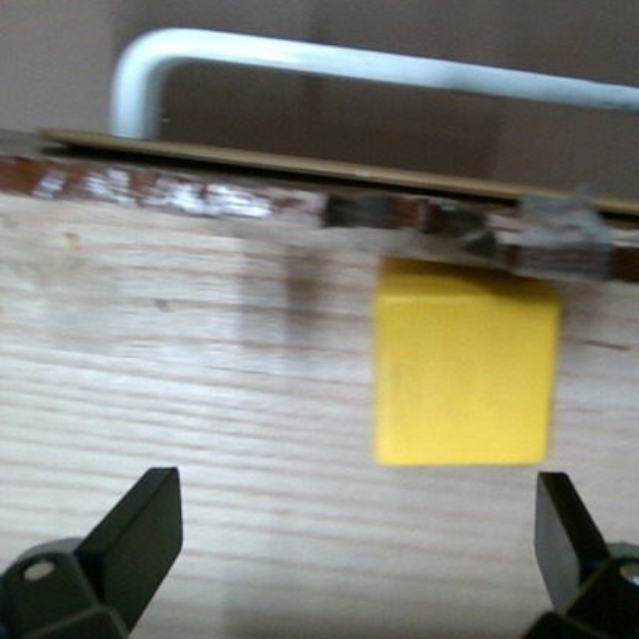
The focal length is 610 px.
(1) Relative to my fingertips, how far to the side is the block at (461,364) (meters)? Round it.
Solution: 0.03 meters to the right, roughly.
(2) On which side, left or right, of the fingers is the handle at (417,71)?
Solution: It's right for the handle at (417,71).
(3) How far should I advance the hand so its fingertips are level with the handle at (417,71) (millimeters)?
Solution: 7 millimeters in the pointing direction.
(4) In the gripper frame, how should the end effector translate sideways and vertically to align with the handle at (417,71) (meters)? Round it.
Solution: Shift 0.01 meters to the right and 0.11 meters up.
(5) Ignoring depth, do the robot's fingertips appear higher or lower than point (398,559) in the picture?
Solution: The robot's fingertips are higher in the picture.
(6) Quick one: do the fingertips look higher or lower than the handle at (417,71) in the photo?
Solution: The fingertips are lower in the photo.
